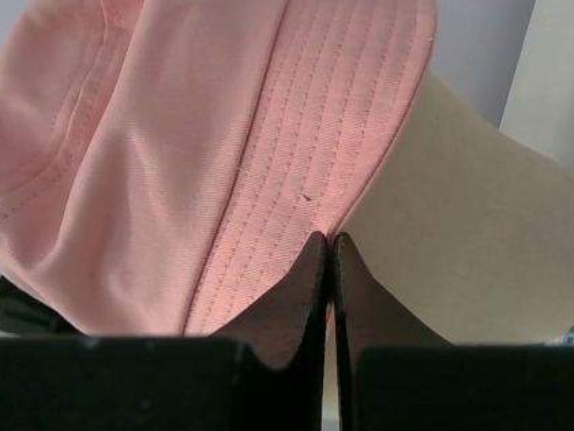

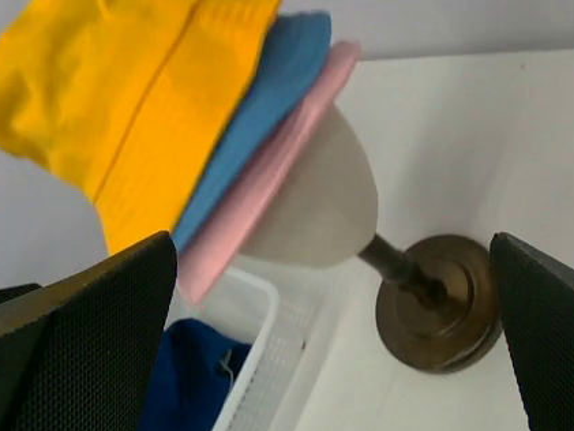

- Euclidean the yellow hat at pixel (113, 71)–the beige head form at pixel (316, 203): 13.5 centimeters
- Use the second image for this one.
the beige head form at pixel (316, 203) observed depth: 32.2 centimeters
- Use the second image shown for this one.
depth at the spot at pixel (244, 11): 28.9 centimeters
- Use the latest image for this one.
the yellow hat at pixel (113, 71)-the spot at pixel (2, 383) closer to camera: the spot at pixel (2, 383)
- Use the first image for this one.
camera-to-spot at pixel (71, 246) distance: 19.2 centimeters
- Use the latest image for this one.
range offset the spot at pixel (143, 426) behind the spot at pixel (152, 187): 40.6 centimeters
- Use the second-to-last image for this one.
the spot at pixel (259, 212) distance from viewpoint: 16.8 centimeters
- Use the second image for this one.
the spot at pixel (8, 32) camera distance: 30.2 centimeters
